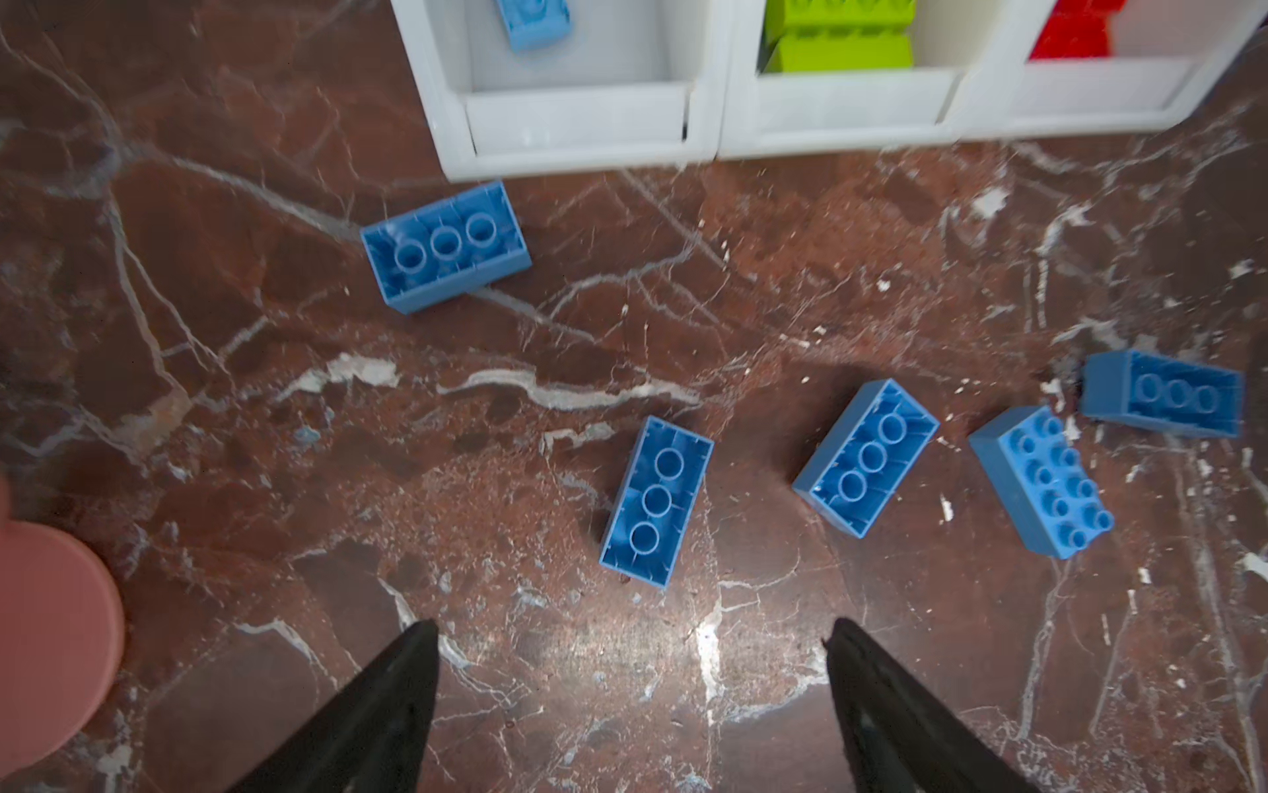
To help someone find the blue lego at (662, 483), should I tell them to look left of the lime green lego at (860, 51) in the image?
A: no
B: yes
B
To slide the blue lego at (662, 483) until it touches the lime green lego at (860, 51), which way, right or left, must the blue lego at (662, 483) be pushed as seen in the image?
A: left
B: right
B
